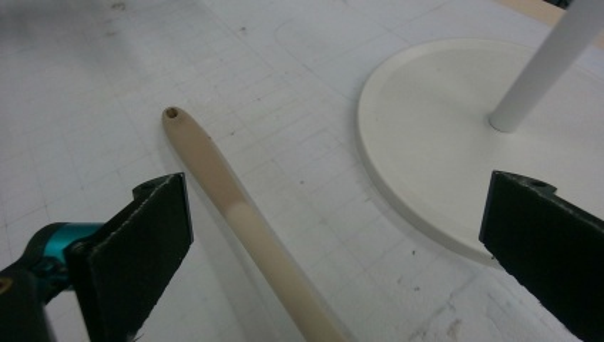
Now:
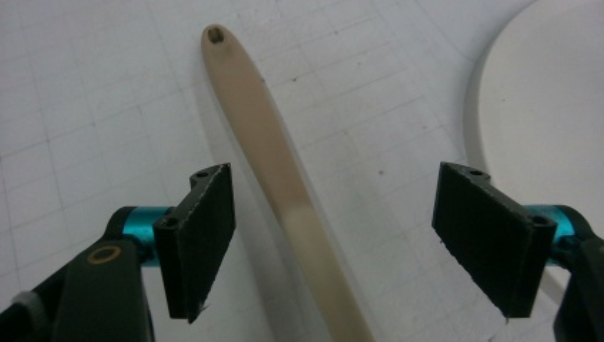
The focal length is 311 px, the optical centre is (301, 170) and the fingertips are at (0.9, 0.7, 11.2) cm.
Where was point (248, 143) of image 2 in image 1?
[201, 177]
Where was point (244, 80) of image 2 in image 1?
[194, 138]
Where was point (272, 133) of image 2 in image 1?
[218, 167]
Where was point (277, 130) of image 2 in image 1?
[221, 165]
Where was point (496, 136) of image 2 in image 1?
[375, 142]
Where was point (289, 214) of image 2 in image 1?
[231, 210]
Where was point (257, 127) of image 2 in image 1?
[206, 165]
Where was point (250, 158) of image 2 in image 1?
[204, 188]
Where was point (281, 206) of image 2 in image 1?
[224, 206]
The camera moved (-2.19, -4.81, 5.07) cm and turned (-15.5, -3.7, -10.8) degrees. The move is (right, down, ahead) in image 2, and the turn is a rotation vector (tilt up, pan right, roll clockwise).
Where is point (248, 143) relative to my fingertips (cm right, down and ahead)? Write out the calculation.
Same point in image 1: (201, 177)
Lens distortion: small
Without the rotation = (201, 177) rotated by (15.5, 3.7, 10.8) degrees = (228, 75)
Parallax in y = 75 - 143 = -68 px
Pixels from centre = 75 - 170 = -95 px
Depth = (focal length * move down - pixels from centre * move ahead) / parallax = (311 * (-4.81) - (-95) * 5.07) / (-68) = (-1495.91 - (-481.65)) / (-68) = -1014.26 / (-68) = 14.9 cm
Right of the camera = (x - centre x) * depth / focal length = (248 - 301) * 14.9 / 311 = -2.5 cm
Down from the camera = (y - centre y) * depth / focal length = (143 - 170) * 14.9 / 311 = -1.3 cm
Offset = (right, down, depth) - fingertips = (-2.5, -1.3, 14.9) - (0.9, 0.7, 11.2) = (-3.4, -2.0, 3.7) cm
Between the fingers? no
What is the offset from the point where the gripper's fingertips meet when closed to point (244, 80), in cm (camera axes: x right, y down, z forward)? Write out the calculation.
Same point in image 1: (194, 138)
Lens distortion: small
Without the rotation = (194, 138) rotated by (15.5, 3.7, 10.8) degrees = (225, 31)
Parallax in y = 31 - 80 = -49 px
Pixels from centre = 31 - 170 = -139 px
Depth = (focal length * move down - pixels from centre * move ahead) / parallax = (311 * (-4.81) - (-139) * 5.07) / (-49) = (-1495.91 - (-704.73)) / (-49) = -791.18 / (-49) = 16.1 cm
Right of the camera = (x - centre x) * depth / focal length = (244 - 301) * 16.1 / 311 = -3.0 cm
Down from the camera = (y - centre y) * depth / focal length = (80 - 170) * 16.1 / 311 = -4.7 cm
Offset = (right, down, depth) - fingertips = (-3.0, -4.7, 16.1) - (0.9, 0.7, 11.2) = (-3.9, -5.4, 4.9) cm
Between the fingers? no
